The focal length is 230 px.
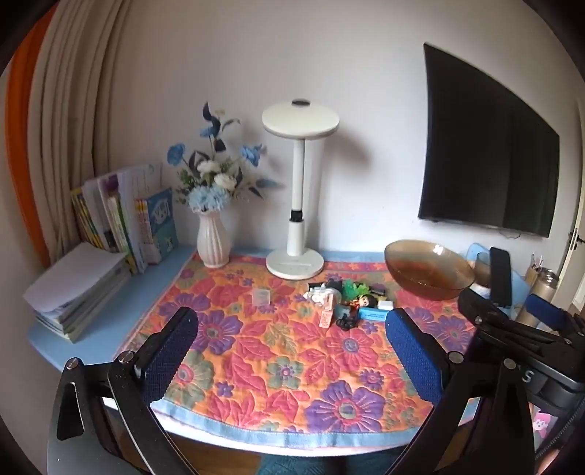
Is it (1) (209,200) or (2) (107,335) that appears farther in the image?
(1) (209,200)

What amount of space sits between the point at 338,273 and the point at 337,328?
19.9 centimetres

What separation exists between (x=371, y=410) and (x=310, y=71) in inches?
30.12

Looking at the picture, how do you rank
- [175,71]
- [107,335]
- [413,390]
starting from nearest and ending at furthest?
[413,390], [107,335], [175,71]

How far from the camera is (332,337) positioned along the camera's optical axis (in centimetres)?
37.7

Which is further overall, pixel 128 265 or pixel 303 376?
pixel 128 265

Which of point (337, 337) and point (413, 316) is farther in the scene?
point (413, 316)

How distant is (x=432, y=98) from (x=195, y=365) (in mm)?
801

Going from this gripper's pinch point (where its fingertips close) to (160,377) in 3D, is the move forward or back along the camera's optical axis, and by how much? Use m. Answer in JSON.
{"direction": "back", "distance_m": 0.066}

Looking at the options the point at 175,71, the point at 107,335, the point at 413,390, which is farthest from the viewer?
the point at 175,71

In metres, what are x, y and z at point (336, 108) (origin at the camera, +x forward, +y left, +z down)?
(0.540, -0.131, -0.382)

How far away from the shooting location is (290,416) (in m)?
0.235

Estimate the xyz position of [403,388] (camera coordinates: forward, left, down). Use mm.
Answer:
(261, -175, 223)

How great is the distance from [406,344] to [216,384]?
0.298 meters

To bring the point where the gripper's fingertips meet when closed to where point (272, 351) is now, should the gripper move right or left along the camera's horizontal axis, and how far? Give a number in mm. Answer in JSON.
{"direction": "left", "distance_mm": 29}

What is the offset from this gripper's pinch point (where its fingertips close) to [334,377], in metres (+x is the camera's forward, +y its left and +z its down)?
(0.165, -0.068, 0.169)

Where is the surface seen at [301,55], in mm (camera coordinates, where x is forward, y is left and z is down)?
(471, -33, -536)

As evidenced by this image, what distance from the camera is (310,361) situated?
326mm

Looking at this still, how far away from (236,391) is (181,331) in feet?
0.830

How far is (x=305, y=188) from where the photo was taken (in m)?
0.644

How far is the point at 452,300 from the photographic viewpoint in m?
0.445

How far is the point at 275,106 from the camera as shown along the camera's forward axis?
42.1 centimetres

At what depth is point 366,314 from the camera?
417 millimetres

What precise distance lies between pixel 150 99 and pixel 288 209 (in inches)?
23.98

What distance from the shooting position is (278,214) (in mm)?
677

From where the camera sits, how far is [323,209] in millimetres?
667

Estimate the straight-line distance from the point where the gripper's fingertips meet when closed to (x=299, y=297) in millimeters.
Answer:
366
